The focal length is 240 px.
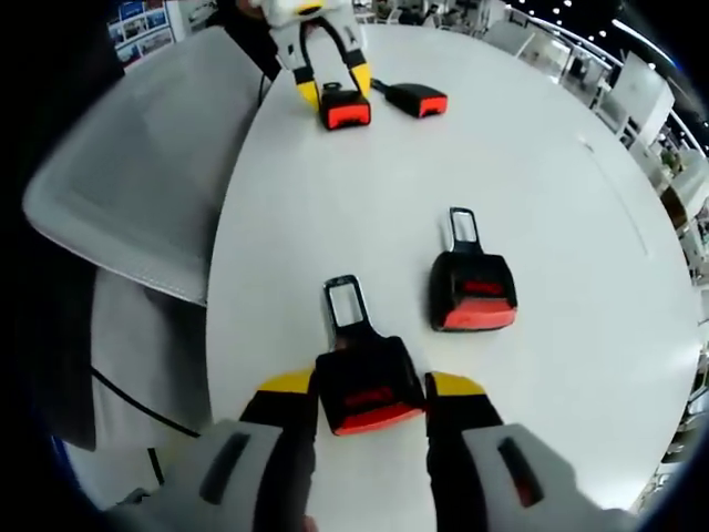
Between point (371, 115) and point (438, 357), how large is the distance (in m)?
0.261

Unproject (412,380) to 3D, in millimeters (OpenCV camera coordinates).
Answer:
(25, 55, 107)

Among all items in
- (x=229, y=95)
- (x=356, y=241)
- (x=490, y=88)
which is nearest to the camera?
(x=356, y=241)

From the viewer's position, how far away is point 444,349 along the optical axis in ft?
0.427

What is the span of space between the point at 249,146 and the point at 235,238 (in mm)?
133

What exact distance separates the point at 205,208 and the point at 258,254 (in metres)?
0.108

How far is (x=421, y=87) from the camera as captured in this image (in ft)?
0.735

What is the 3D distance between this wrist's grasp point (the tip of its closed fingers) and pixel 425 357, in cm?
3.6

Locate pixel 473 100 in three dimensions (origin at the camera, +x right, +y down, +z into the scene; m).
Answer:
(0.177, -0.272, 0.268)

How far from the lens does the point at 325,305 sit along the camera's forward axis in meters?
0.144

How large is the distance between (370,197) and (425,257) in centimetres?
6.5

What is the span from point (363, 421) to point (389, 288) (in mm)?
81

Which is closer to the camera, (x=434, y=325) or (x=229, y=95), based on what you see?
(x=434, y=325)

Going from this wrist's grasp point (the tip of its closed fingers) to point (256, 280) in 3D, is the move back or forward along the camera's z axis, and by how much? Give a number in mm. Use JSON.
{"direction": "forward", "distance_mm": 27}

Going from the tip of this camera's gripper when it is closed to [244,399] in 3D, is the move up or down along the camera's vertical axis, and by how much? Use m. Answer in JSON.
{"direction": "down", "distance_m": 0.020}

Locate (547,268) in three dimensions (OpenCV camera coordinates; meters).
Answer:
(0.153, -0.002, 0.149)

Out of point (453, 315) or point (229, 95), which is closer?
point (453, 315)

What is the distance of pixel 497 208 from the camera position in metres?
0.173

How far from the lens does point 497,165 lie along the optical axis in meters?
0.197

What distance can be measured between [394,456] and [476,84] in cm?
55.4

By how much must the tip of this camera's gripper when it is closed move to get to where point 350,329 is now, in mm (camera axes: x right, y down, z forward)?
(-11, -28, 7)

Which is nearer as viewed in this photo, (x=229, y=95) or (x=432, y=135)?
(x=432, y=135)

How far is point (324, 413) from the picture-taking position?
0.117 m

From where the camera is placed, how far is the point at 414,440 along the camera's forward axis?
4.25 inches

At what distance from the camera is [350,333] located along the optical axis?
0.130 m

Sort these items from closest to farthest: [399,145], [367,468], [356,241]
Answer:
[367,468]
[356,241]
[399,145]

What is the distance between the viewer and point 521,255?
0.505 ft
